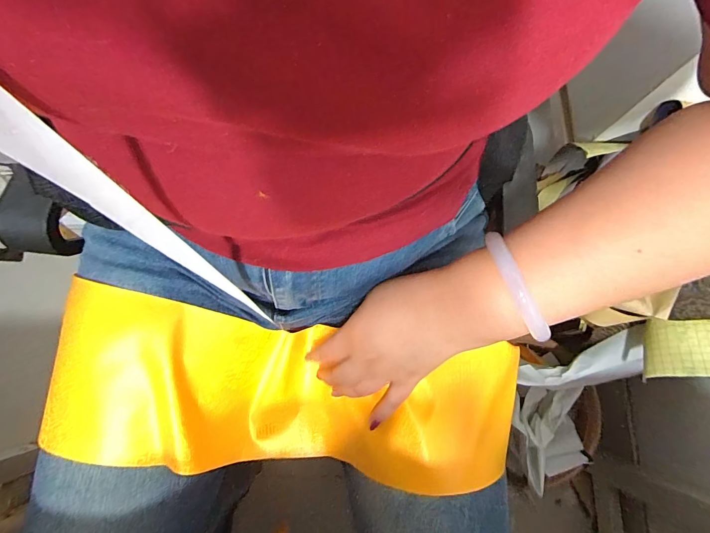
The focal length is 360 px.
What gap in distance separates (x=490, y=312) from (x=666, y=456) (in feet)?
2.436

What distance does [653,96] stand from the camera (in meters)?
0.488

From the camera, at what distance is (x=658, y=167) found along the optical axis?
20.7 cm

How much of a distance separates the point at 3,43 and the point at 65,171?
0.048m

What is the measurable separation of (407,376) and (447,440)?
75mm

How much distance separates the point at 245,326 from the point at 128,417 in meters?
0.126

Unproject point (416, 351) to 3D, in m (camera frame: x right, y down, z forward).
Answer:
(0.049, 0.068, 0.291)

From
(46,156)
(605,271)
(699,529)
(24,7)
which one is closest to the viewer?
(24,7)

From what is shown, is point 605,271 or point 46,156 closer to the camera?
point 46,156

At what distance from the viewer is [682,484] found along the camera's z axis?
0.651 metres

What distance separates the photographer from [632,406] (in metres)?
0.779

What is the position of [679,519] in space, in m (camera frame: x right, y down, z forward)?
(0.581, 0.453, 0.650)

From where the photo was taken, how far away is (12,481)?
0.826 m

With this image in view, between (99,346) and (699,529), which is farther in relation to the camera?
(699,529)

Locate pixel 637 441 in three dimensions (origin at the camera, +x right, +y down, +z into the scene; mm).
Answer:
(586, 362, 753)

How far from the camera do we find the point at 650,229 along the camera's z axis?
20.4 cm

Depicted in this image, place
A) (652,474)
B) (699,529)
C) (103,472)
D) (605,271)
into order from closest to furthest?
(605,271) → (103,472) → (699,529) → (652,474)

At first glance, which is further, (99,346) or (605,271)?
(99,346)

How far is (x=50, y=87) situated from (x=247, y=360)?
0.293m

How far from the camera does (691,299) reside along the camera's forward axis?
1.579ft

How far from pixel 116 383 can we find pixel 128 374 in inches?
0.58

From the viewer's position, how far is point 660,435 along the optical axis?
2.314ft

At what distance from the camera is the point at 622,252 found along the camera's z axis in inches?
8.29
